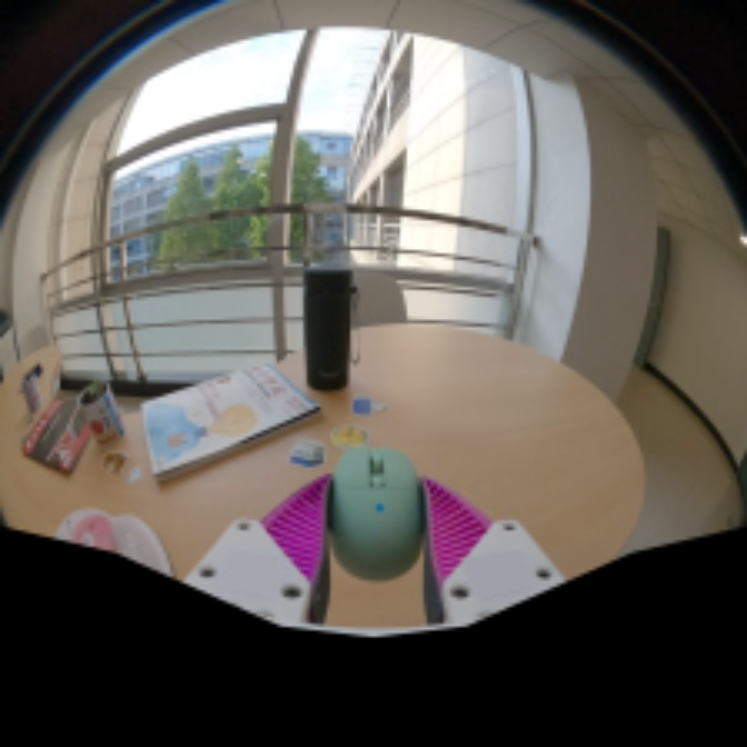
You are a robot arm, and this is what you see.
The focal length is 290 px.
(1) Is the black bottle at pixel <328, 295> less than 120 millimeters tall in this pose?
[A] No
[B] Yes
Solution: [A]
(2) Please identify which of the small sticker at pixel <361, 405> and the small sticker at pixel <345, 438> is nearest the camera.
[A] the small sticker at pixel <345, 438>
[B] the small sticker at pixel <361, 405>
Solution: [A]
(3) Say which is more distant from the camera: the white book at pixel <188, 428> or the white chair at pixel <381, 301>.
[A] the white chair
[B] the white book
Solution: [A]
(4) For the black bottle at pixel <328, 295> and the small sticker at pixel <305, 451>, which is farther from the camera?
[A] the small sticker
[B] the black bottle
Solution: [B]
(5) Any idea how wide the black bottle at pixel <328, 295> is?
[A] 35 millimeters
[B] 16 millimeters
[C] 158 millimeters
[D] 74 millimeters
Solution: [D]
